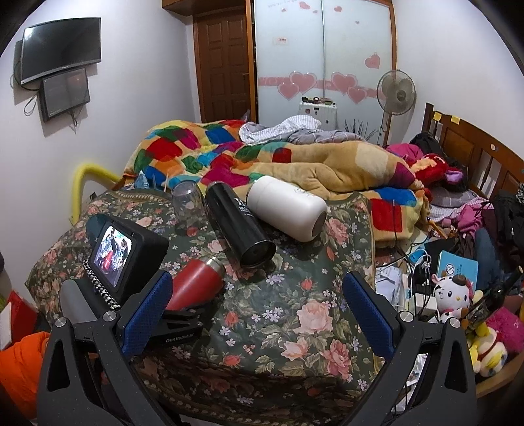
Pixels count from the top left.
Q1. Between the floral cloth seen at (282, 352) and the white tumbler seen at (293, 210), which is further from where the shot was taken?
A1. The white tumbler is deeper.

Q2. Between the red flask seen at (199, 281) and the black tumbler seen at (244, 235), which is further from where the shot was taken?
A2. The black tumbler is deeper.

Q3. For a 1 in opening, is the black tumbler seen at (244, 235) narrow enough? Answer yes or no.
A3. no

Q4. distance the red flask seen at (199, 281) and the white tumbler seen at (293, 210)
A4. Approximately 18.2 cm.

